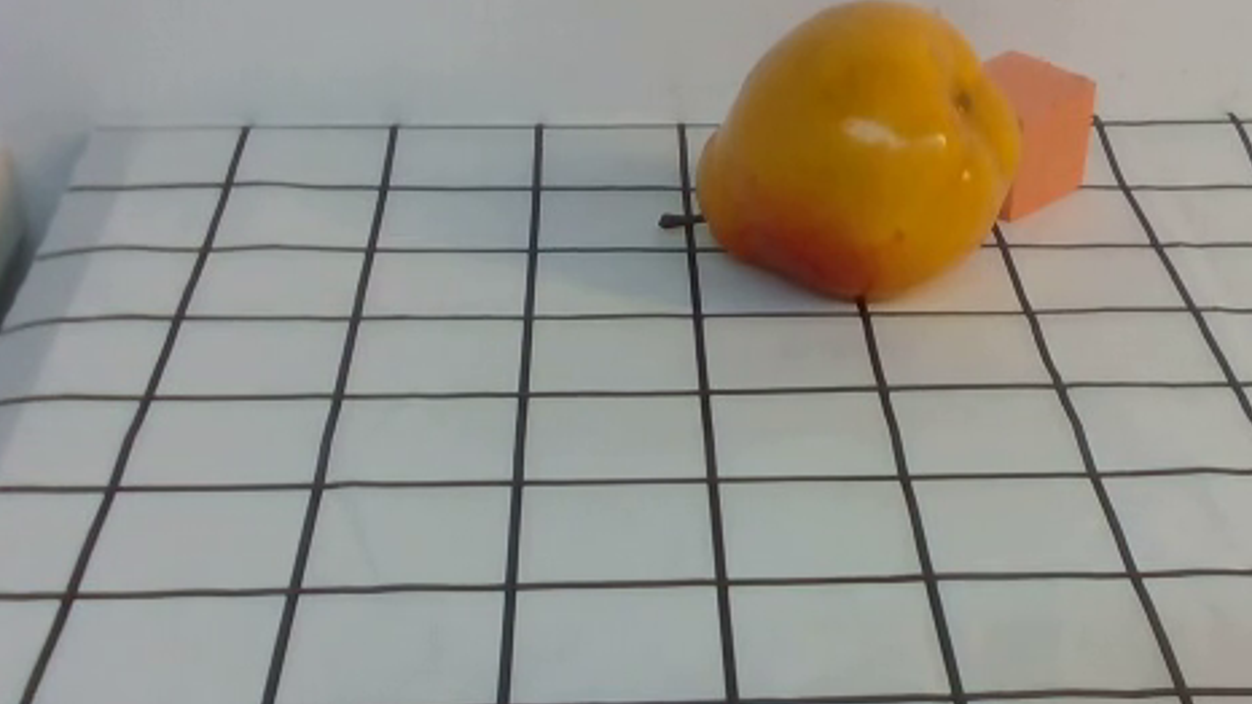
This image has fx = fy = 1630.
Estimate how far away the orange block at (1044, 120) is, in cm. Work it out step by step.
Real size ≈ 4.5 cm
Edges: (1039, 60), (1052, 202)
Size in pixels = √((1052 - 1039)² + (202 - 60)²) = 143 px
Depth = focal length · real size / size in pixels = 1630 · 4.5 / 143 = 51.3 cm
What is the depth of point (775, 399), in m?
0.446
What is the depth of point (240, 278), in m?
0.484
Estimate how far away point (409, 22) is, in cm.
54.8
